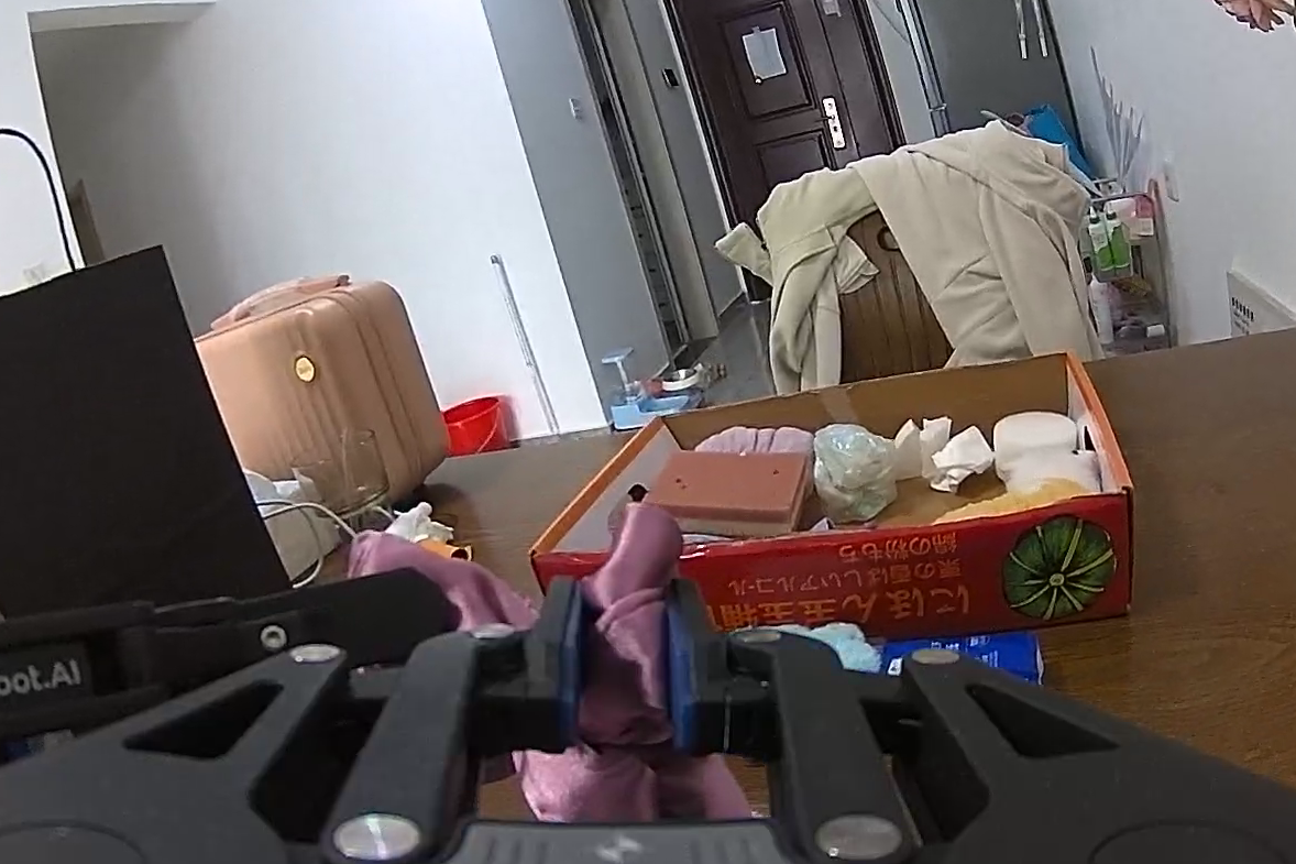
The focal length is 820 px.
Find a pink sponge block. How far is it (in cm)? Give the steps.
Location: (750, 496)
Opposite edges: (649, 492), (805, 495)
Apparent span = √((805 − 649)² + (495 − 492)²) = 156 px
Physical span ≈ 10.1 cm
Distance from the camera = focal length × physical span / apparent span = 820 × 10.1 / 156 = 53.1 cm
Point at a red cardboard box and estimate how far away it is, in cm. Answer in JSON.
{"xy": [897, 576], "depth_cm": 37.4}
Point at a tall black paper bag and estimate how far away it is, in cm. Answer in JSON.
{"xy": [42, 443], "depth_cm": 40.6}
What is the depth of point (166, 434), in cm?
51.0
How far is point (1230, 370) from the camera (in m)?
0.535
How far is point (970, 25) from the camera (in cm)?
256.5
